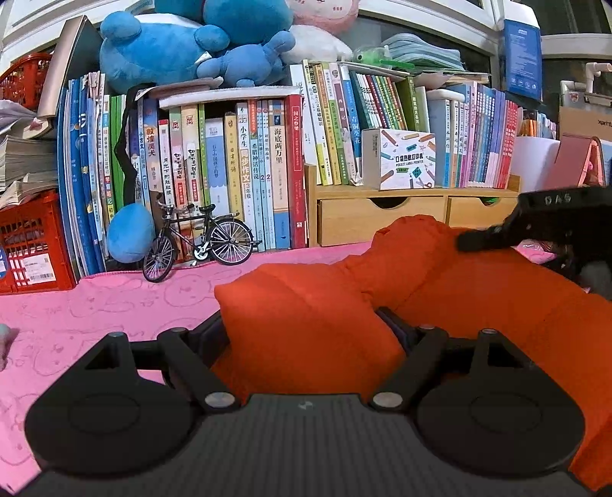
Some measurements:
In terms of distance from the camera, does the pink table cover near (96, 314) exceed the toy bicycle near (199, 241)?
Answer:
No
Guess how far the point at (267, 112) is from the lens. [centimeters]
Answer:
37.0 cm
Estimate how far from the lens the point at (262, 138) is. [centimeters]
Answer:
38.2 cm
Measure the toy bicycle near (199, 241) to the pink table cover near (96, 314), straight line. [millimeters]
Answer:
177 mm
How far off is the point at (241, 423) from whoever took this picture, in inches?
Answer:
2.0 in
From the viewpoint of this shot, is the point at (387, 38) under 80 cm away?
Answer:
Yes
